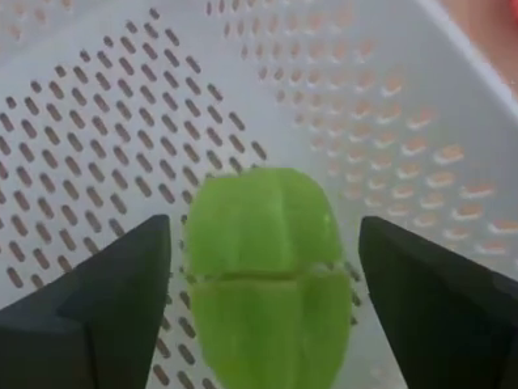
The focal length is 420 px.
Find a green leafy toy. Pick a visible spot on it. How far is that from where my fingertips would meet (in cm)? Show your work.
Where the fingertips would meet: pixel (258, 241), depth ≈ 10.9 cm
Green leafy toy: pixel (272, 304), depth ≈ 12.1 cm
Forward = object depth - fingertip depth = 12.1 - 10.9 = 1.2 cm
Right of the fingertips ≈ 0.5 cm
Down from the fingertips ≈ 2.0 cm
Straight-line distance = √(forward² + right² + down²) = √(1.2² + 0.5² + 2.0²) = 2.4 cm
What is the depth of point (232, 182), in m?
0.14
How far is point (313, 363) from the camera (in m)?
0.12
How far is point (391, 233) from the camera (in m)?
0.09
